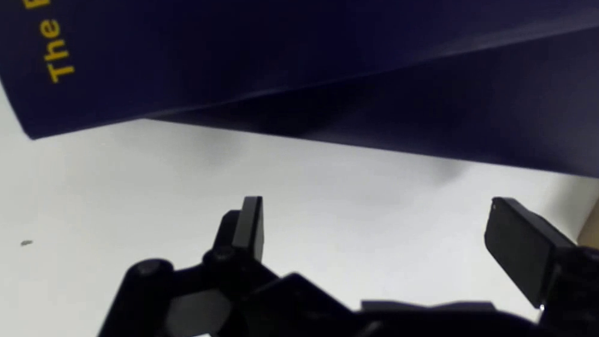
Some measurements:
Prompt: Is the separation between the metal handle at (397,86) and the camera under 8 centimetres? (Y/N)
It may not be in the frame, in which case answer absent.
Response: absent

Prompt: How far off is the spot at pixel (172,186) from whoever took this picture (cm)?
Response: around 19.0 centimetres

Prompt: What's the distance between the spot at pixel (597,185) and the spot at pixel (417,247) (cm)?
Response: around 7.9 centimetres

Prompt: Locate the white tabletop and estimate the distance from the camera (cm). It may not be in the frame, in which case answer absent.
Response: (364,227), 19.0 centimetres

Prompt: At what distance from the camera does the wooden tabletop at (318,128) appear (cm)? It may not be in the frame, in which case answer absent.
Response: absent

